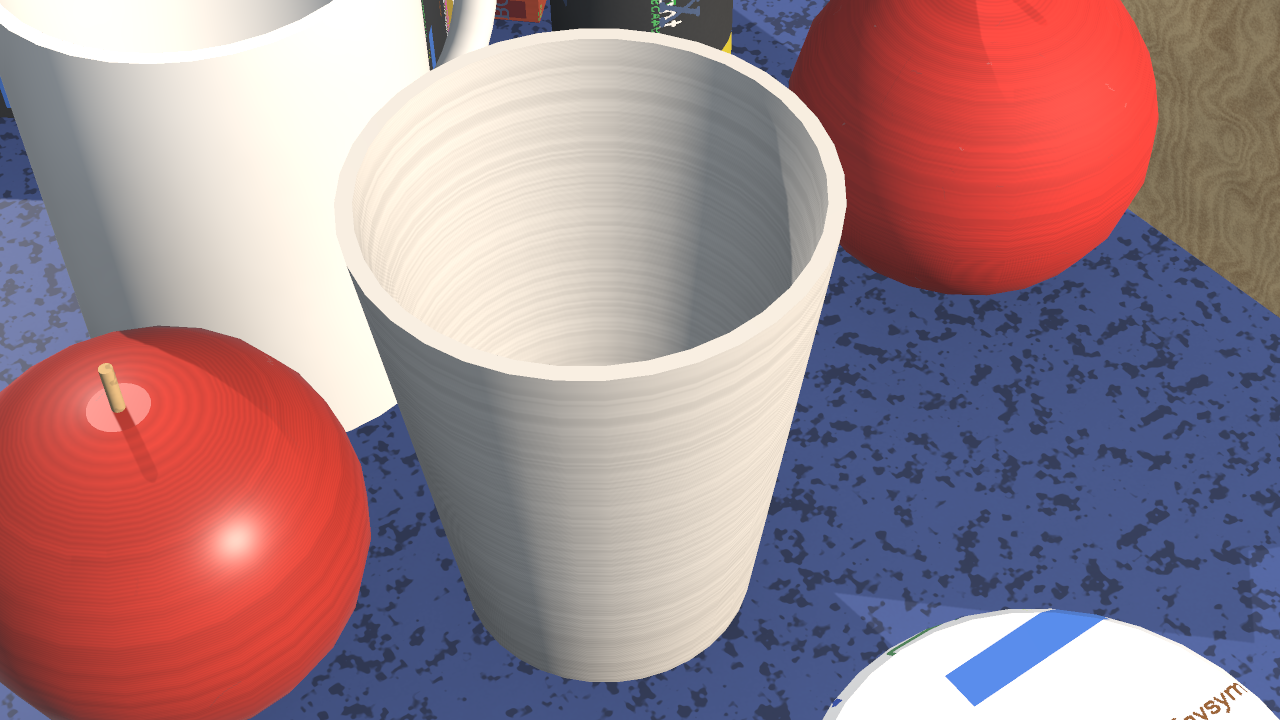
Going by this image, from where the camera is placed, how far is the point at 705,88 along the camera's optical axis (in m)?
0.342

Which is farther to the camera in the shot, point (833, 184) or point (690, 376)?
point (833, 184)

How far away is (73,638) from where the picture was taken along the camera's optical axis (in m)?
0.320

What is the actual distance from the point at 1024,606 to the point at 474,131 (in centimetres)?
14.7

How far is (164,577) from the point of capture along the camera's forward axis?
318mm

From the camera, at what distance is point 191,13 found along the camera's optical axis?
423 mm

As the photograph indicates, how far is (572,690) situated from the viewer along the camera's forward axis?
37.3 centimetres

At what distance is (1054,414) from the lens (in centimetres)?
41.8

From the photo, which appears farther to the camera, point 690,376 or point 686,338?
point 686,338

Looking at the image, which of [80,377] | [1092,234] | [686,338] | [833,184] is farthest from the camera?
[1092,234]

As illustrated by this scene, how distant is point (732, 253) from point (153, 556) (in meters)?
0.120

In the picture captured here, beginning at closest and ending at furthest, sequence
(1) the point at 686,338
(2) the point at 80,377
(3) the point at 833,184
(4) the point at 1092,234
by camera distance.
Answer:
(3) the point at 833,184 < (2) the point at 80,377 < (1) the point at 686,338 < (4) the point at 1092,234

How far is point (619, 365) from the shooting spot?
0.289 meters

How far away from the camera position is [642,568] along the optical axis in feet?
1.106

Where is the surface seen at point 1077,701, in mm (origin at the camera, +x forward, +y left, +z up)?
(257, -60, -46)

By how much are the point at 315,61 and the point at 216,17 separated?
0.298 feet

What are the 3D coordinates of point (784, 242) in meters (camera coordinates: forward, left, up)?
(0.342, -0.026, 0.021)

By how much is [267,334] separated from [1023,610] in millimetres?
182

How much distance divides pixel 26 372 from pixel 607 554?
0.372 ft

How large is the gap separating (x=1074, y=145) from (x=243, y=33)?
187 mm

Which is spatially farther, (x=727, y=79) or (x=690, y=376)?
(x=727, y=79)

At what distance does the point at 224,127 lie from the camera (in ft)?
1.136

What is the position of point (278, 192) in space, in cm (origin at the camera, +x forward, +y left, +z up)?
(36.2, 6.9, 3.2)
